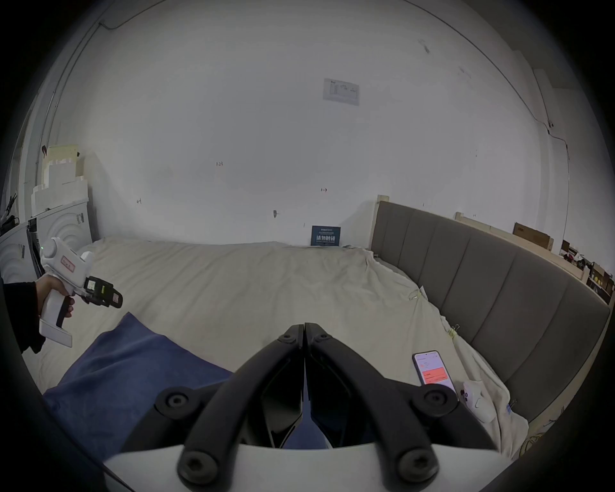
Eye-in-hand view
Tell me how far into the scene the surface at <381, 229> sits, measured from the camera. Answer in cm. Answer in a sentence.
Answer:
The distance between the lens and the surface at <381, 229> is 91.0 cm.
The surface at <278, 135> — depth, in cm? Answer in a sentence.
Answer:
Seen from the camera, the surface at <278, 135> lies at a depth of 87.2 cm.
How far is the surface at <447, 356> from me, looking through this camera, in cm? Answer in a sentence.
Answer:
The surface at <447, 356> appears at a camera distance of 30.5 cm.
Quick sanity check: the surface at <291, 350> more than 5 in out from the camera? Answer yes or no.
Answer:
No.
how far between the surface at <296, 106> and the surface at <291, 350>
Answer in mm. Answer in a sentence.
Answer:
A straight line from the surface at <296, 106> to the surface at <291, 350> would be 1118 mm long.
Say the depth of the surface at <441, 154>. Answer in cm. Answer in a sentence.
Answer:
The distance between the lens and the surface at <441, 154> is 98.6 cm.
